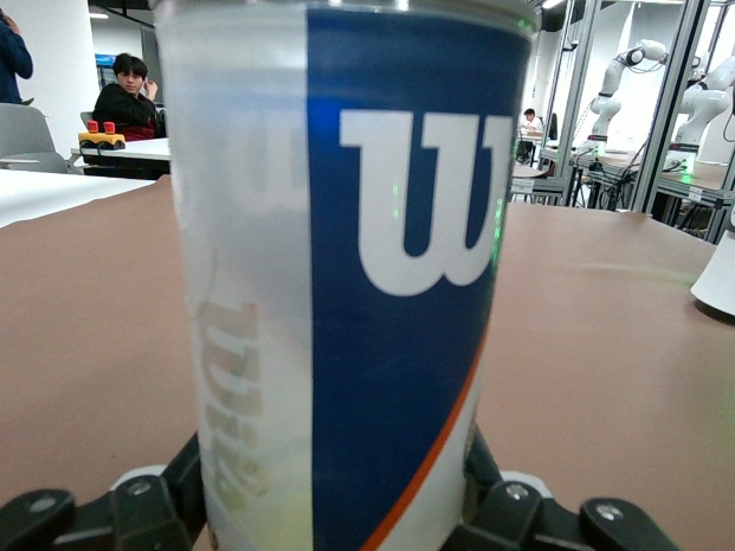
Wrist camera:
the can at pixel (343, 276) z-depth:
0.07m.
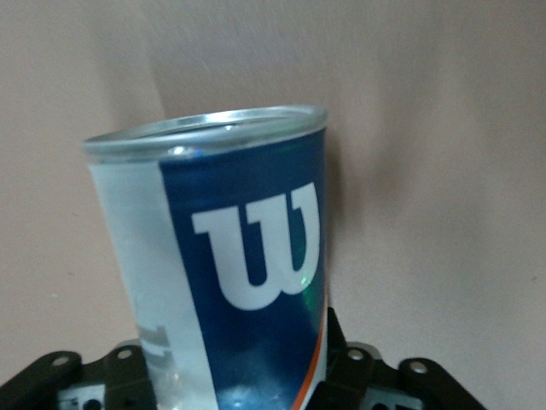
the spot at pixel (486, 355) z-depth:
0.19m.
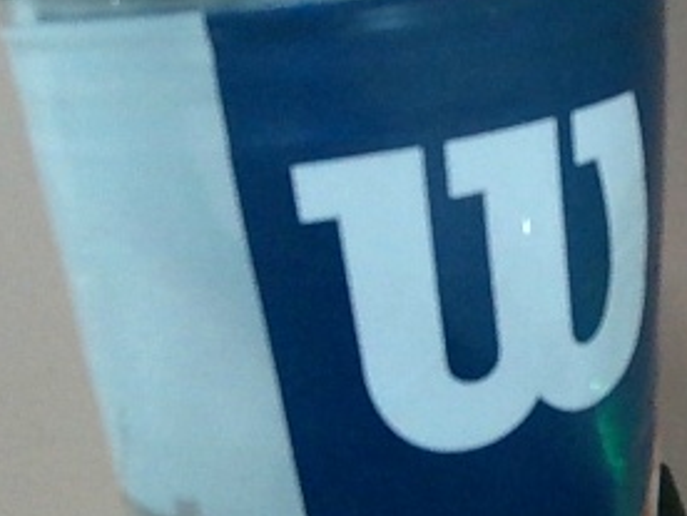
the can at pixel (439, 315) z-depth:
0.08m.
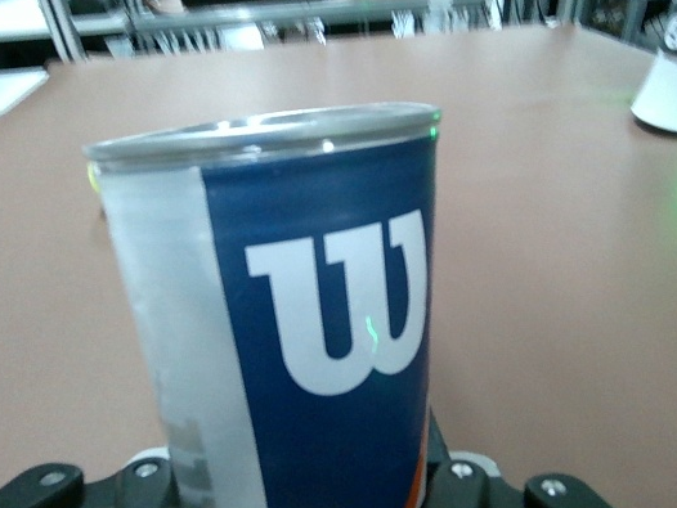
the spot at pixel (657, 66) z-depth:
0.62m.
